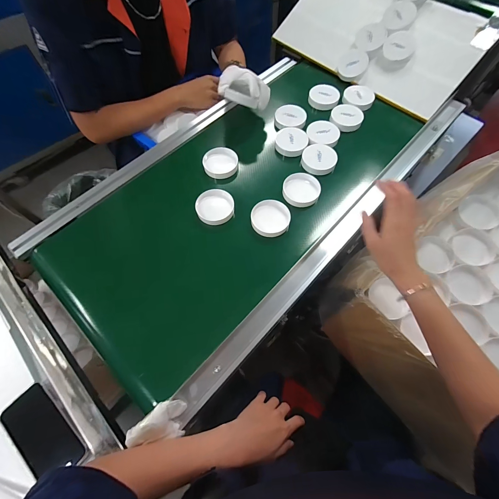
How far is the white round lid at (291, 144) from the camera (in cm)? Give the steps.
Endpoints: (274, 142), (308, 142)
True span ≈ 8.0 cm
Span in pixels = 308 − 274 = 34 px
Focal length ≈ 260 px
Depth = focal length × true span / span in pixels = 260 × 8.0 / 34 = 61.2 cm
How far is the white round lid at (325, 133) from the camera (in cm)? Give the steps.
Endpoints: (306, 133), (340, 133)
True span ≈ 8.2 cm
Span in pixels = 340 − 306 = 34 px
Depth = focal length × true span / span in pixels = 260 × 8.2 / 34 = 62.7 cm
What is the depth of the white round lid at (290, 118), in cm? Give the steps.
Endpoints: (274, 117), (306, 117)
True span ≈ 8.3 cm
Span in pixels = 306 − 274 = 32 px
Depth = focal length × true span / span in pixels = 260 × 8.3 / 32 = 67.4 cm
